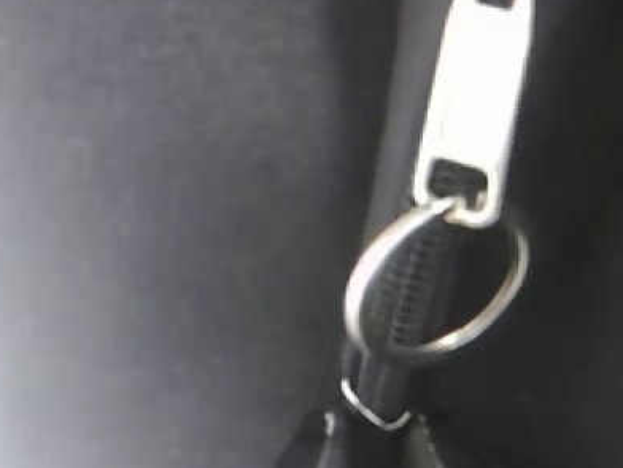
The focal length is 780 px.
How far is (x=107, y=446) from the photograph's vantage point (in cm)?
14.4

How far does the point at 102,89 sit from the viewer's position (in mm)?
132

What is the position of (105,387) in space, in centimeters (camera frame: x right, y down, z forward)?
(-3.7, 2.8, 14.3)

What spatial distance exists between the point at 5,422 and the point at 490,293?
98 millimetres

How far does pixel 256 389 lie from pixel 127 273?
1.18 inches

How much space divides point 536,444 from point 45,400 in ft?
0.29

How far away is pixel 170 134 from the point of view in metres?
0.13

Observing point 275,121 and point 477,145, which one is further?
point 275,121

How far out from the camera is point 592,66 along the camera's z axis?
0.10 m

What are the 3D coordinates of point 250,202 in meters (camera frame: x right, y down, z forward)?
(-0.010, -0.005, 0.128)

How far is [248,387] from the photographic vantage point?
13.2 centimetres

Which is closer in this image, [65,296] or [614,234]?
[614,234]

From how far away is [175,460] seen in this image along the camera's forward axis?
0.455 feet

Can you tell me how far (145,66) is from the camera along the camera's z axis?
0.13 m

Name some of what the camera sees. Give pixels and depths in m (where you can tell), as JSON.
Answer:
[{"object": "metal ring", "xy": [434, 284]}, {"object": "zipper", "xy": [398, 335], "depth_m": 0.107}]

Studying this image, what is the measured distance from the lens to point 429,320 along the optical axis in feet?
0.35

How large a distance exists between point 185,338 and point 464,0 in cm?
7.3
